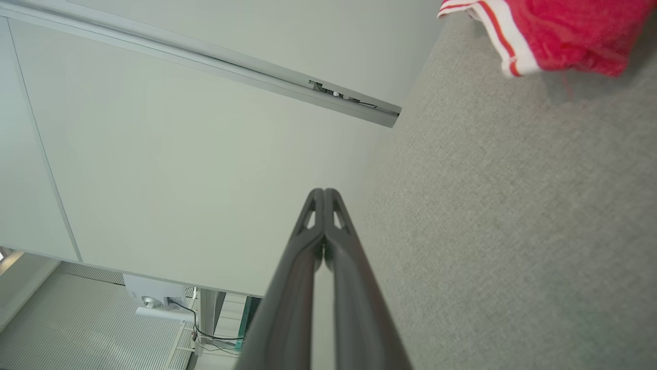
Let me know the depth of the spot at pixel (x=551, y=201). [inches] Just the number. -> 5.4
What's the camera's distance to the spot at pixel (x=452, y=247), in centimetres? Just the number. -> 19.9
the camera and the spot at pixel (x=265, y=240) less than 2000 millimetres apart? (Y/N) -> Y
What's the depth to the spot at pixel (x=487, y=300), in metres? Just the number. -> 0.161
